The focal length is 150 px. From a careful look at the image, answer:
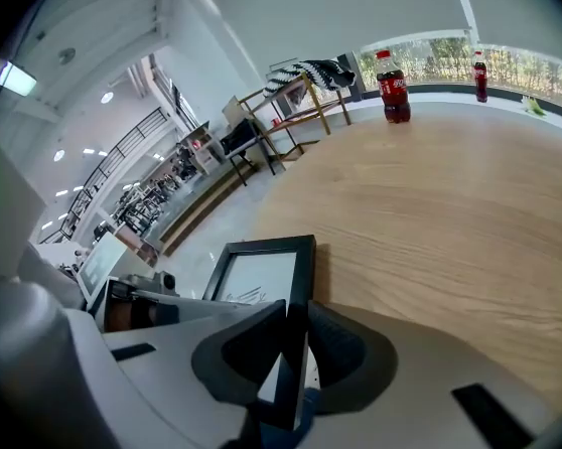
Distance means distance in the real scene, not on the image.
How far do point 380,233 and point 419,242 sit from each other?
3.7 centimetres

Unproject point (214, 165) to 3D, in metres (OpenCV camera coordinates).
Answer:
(-1.318, -1.142, 2.771)

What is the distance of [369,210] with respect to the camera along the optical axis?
0.496 ft

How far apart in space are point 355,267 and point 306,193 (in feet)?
0.490

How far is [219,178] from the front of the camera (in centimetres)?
218.5

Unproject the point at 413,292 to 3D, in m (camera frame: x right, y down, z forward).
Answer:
(0.095, 0.050, 0.081)

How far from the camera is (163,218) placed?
265.9 centimetres

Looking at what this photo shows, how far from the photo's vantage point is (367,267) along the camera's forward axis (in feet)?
0.375

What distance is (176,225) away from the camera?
6.822ft

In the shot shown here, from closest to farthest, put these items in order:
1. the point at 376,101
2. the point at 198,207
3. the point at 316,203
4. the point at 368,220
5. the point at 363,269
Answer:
the point at 363,269 → the point at 368,220 → the point at 316,203 → the point at 376,101 → the point at 198,207

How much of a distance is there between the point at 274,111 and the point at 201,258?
1.674m

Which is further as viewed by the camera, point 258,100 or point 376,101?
point 258,100

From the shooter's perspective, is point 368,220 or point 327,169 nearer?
point 368,220

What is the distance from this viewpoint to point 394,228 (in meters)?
0.122

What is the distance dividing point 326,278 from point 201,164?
10.464 feet

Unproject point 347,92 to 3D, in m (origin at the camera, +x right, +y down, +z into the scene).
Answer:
(0.506, -1.066, 0.910)

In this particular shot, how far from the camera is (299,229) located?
0.192m

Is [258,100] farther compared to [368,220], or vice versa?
[258,100]

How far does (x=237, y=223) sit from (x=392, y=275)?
1.425 meters

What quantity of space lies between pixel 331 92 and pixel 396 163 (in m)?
1.324

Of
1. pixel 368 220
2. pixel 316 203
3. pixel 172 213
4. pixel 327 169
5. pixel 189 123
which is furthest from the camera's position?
pixel 189 123

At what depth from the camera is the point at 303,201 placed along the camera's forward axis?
229 millimetres

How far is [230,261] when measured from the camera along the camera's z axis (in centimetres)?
17.6
